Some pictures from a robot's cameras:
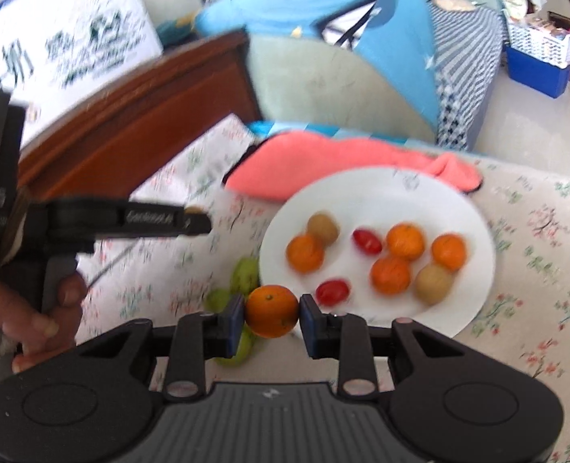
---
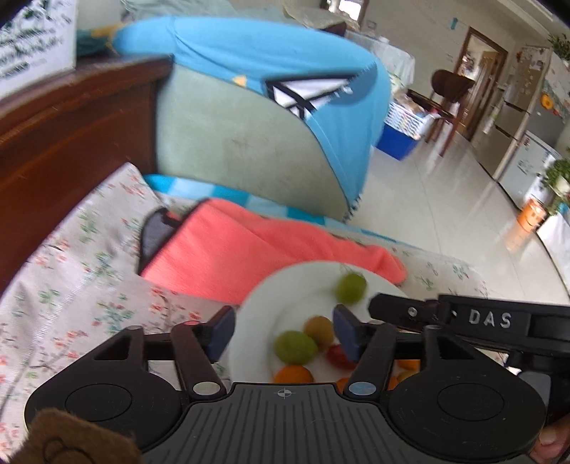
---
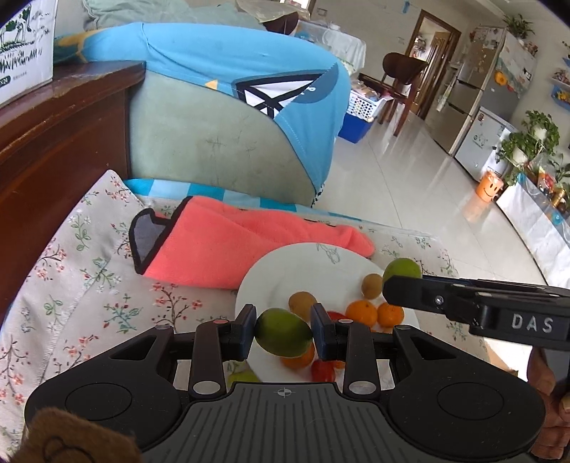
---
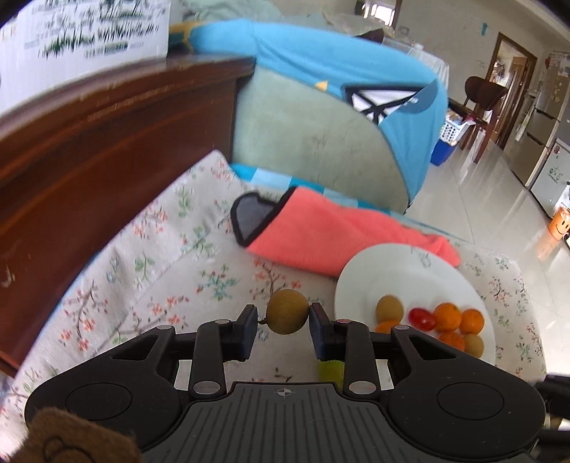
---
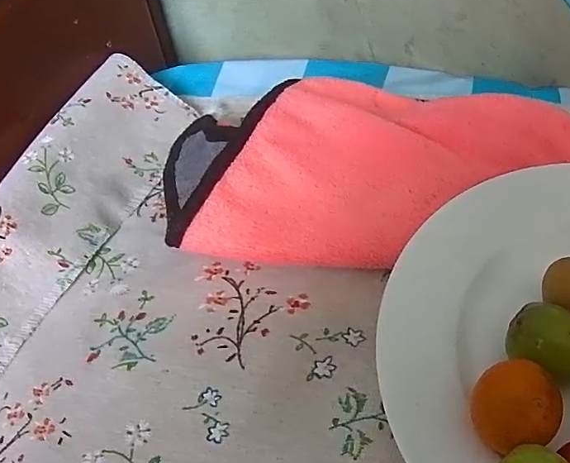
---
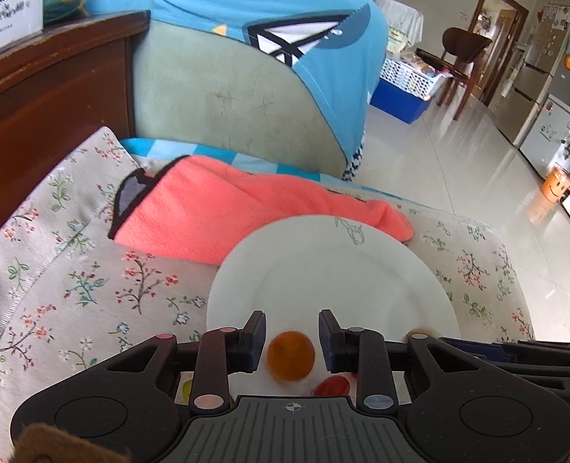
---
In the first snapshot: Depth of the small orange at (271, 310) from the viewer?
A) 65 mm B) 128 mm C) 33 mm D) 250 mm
B)

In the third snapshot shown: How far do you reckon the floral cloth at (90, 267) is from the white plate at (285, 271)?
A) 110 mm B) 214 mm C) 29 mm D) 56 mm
B)

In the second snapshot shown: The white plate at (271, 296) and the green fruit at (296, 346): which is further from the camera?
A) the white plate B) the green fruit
A)

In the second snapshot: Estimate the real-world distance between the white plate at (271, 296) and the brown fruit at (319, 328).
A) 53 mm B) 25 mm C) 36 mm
A)

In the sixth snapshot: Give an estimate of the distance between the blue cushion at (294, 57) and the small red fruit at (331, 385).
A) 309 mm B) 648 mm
A)

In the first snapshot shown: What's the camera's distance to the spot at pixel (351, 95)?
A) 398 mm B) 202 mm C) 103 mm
A)

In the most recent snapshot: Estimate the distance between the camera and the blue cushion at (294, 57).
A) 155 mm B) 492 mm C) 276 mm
C)

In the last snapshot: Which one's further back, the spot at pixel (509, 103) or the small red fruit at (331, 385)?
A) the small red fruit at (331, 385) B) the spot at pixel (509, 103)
B)

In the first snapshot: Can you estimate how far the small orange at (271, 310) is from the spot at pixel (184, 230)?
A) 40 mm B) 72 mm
B)

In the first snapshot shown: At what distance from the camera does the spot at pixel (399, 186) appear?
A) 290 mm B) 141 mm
A)

